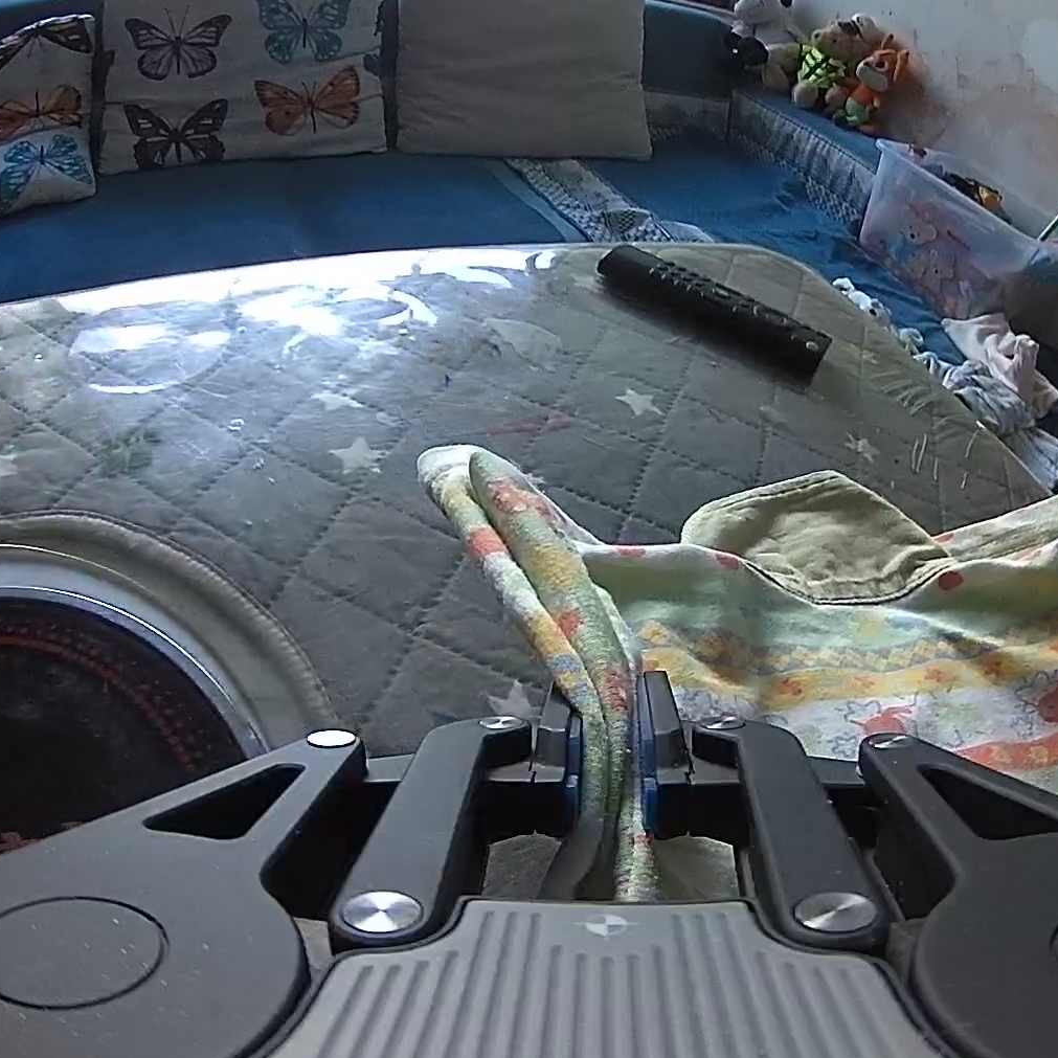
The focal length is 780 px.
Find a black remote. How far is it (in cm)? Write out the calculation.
Pixel: (630, 268)
Opposite edges: (604, 255), (820, 360)
Span in the image = √((820 − 604)² + (360 − 255)²) = 240 px
Real span ≈ 16.3 cm
Distance = focal length × real span / span in the image = 780 × 16.3 / 240 = 53.0 cm
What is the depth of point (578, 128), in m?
1.632
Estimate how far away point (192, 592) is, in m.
0.269
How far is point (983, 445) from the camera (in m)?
0.489
